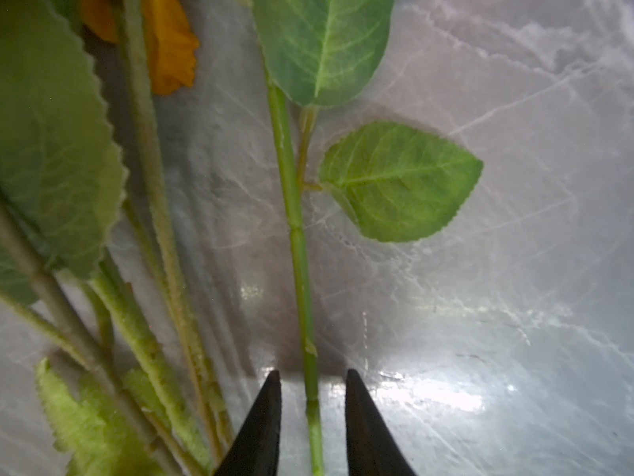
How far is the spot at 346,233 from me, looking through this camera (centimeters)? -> 9.3 centimeters.
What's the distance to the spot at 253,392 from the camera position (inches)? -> 4.1 inches.
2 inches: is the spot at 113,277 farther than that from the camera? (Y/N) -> Y.
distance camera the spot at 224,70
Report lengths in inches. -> 3.4 inches.
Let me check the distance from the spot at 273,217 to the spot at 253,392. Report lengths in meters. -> 0.065 meters.
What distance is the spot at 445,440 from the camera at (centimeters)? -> 10.4 centimeters.
